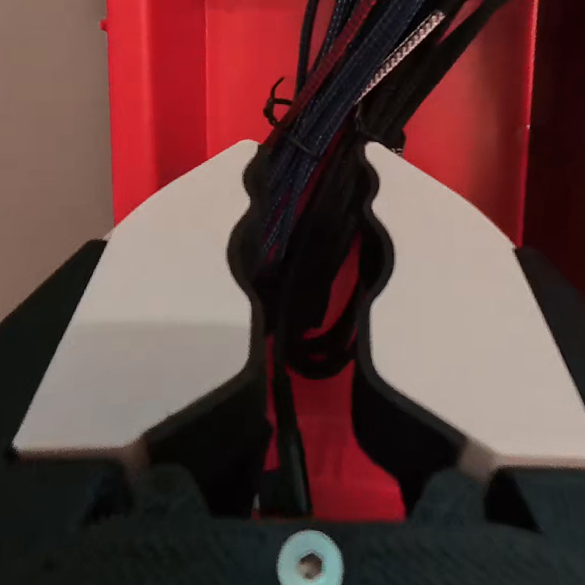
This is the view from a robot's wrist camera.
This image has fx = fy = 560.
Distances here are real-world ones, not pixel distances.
Question: The spot at pixel (506, 302) from the spot at pixel (543, 563), distance?
Answer: 3.9 centimetres

Question: Please identify which of the spot at pixel (193, 252) and the spot at pixel (412, 9) is nearest the camera.
Answer: the spot at pixel (193, 252)

Question: Compute the depth of the spot at pixel (50, 256) in camera coordinates.
Answer: 25.9 centimetres

Question: Work out how far the spot at pixel (506, 302) is from the camera's viewpoint.
Answer: 8.6 centimetres

Question: Which is at less depth: the spot at pixel (432, 31) or the spot at pixel (543, 563)?
Answer: the spot at pixel (543, 563)

Question: what is distance of the spot at pixel (526, 463) to the camera
Answer: 6.8 centimetres

